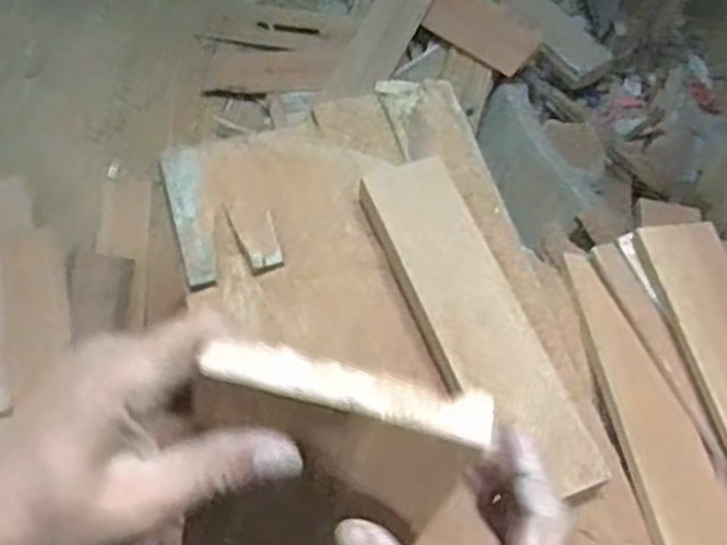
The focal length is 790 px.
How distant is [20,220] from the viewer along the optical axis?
157.2 centimetres

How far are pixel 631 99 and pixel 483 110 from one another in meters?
0.381

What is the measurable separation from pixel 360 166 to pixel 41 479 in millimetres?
788

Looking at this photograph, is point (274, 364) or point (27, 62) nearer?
point (274, 364)

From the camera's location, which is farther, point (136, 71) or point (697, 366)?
point (136, 71)

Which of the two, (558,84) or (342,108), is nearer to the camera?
(342,108)

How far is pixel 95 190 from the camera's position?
1716 mm

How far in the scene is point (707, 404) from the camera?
3.048 feet

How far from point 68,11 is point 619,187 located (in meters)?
1.384

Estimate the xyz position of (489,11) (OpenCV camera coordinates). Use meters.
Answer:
(0.283, -0.587, 1.759)

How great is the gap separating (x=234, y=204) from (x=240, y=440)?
0.729 meters

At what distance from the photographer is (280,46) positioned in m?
1.878

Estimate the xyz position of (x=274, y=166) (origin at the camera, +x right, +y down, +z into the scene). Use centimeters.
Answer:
(-11.7, -14.0, 103.1)

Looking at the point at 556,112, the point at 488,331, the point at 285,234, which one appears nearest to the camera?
the point at 488,331

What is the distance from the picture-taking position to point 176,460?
29.1cm

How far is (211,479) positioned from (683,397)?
2.637 feet

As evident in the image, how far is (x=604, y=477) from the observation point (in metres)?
0.832

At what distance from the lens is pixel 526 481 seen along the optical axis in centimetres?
30.7

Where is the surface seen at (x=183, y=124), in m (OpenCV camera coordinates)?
(-0.419, -0.345, 1.828)

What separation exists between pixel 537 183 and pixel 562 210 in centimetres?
8.1

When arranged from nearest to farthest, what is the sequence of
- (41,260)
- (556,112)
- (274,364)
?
(274,364), (41,260), (556,112)

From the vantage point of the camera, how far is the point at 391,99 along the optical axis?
112.3cm

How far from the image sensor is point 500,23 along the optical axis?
1747 mm
